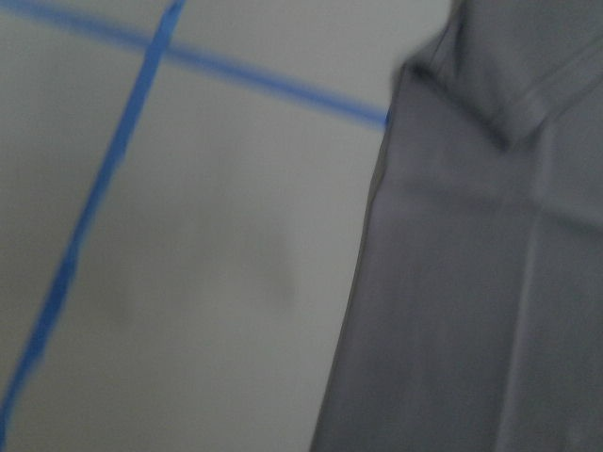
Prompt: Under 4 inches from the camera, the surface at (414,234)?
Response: no

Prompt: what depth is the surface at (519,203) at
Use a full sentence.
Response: The estimated depth of the surface at (519,203) from the camera is 9.2 inches.

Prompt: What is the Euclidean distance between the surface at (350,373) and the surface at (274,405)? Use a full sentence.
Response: In the real scene, the surface at (350,373) and the surface at (274,405) are separated by 1.6 inches, point to point.

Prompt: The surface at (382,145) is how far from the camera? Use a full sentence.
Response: From the viewpoint of this photo, the surface at (382,145) is 9.3 inches away.

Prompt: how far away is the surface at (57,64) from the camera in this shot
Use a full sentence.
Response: The picture puts the surface at (57,64) at a depth of 8.7 inches.

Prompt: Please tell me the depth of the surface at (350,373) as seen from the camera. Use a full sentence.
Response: Relative to the camera, the surface at (350,373) sits at a depth of 8.8 inches.

